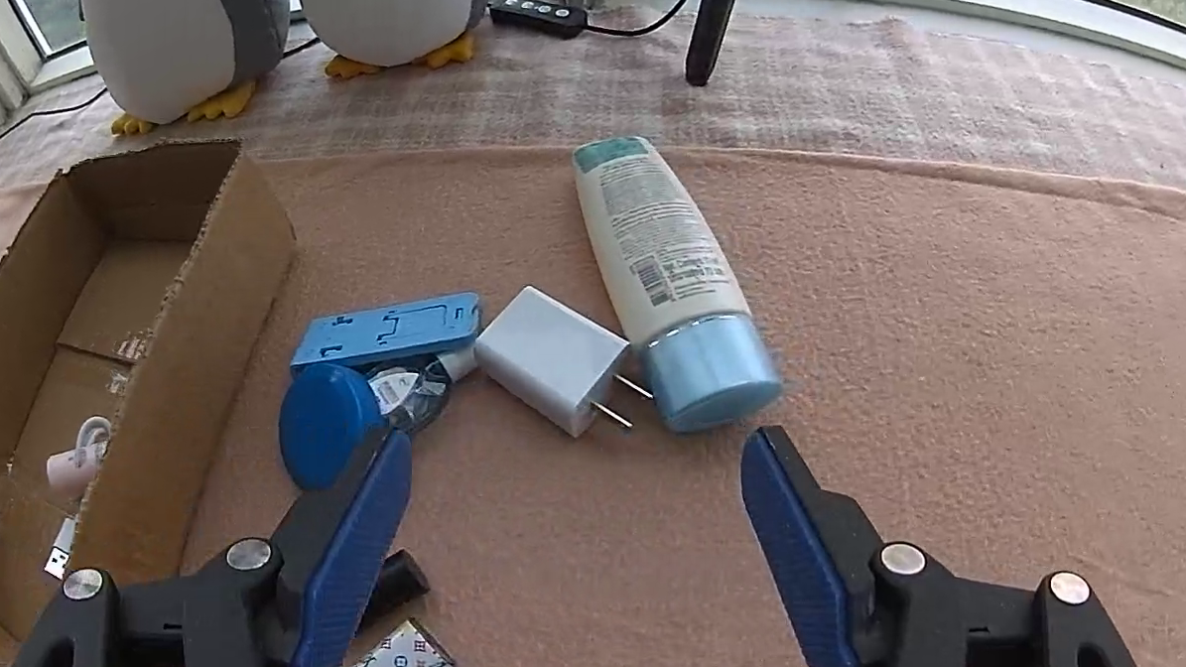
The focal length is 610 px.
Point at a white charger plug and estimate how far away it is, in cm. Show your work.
Position in the image: (540, 348)
Edges: (535, 408), (596, 323)
Span in pixels = √((596 − 535)² + (408 − 323)²) = 105 px
Actual span ≈ 3.6 cm
Depth = focal length × actual span / span in pixels = 610 × 3.6 / 105 = 20.9 cm
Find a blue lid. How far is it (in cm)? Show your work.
Position in the image: (711, 371)
Edges: (654, 395), (766, 348)
Span in pixels = √((766 − 654)² + (395 − 348)²) = 121 px
Actual span ≈ 4.1 cm
Depth = focal length × actual span / span in pixels = 610 × 4.1 / 121 = 20.7 cm
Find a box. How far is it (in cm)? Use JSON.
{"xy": [126, 304], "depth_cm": 26.8}
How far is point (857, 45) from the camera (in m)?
0.34
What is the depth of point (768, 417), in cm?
20.6
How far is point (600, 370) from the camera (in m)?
0.20
